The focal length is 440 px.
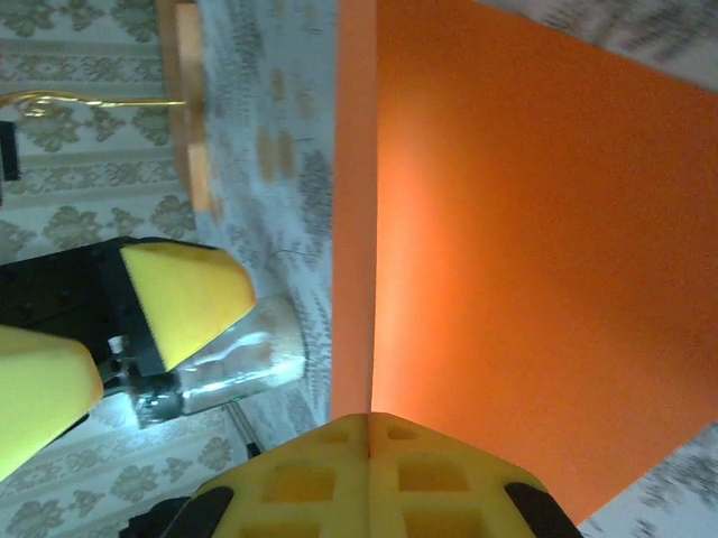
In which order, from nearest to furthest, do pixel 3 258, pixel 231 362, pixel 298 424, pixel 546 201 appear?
pixel 546 201 → pixel 231 362 → pixel 298 424 → pixel 3 258

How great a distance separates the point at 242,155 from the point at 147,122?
15.11 inches

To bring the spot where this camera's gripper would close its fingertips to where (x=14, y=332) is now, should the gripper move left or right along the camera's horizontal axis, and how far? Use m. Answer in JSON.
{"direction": "left", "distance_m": 0.085}

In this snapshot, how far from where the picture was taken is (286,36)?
234mm

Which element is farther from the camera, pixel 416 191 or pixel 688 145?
pixel 416 191

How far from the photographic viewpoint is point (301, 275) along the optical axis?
11.19 inches

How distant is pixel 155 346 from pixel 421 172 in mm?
139

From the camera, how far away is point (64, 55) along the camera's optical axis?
579mm

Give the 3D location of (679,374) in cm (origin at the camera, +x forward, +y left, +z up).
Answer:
(9.2, -6.8, -2.3)

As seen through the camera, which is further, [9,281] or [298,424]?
[298,424]

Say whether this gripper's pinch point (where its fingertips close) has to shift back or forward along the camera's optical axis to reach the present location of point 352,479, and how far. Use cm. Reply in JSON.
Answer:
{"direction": "back", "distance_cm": 2.8}

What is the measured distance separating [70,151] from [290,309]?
1.628 ft

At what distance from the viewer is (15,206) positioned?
1.907 ft

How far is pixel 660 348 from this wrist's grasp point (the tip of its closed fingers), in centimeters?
6.6

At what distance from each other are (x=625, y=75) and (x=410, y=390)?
13.4 centimetres

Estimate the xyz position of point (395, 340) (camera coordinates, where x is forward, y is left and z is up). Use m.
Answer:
(0.183, -0.014, -0.030)

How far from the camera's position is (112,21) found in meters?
0.597

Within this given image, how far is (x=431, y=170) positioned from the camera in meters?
0.144

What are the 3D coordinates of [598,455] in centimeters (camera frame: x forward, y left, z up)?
(11.3, -6.1, -4.9)

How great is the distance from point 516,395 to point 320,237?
0.145 m

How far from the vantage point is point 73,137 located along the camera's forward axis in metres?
0.599

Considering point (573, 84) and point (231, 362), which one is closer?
point (573, 84)

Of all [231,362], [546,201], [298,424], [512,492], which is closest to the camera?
[512,492]

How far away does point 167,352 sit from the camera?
193 mm

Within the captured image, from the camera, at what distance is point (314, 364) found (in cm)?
29.6

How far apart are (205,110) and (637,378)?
1.447 ft

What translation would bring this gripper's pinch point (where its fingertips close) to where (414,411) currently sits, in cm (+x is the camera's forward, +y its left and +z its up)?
(8.9, -2.1, -2.4)
